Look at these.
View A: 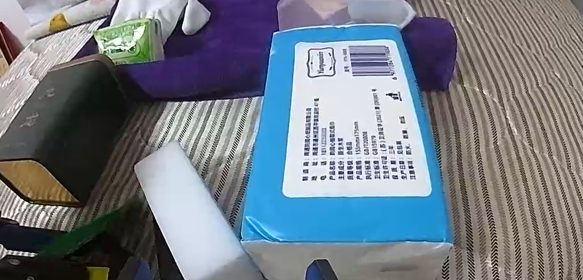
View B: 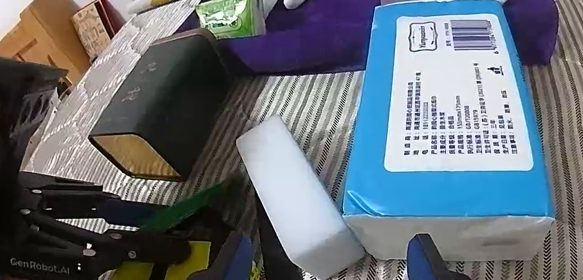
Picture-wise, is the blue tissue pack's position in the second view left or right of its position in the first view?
Right.
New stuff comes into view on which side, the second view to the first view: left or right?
Right.
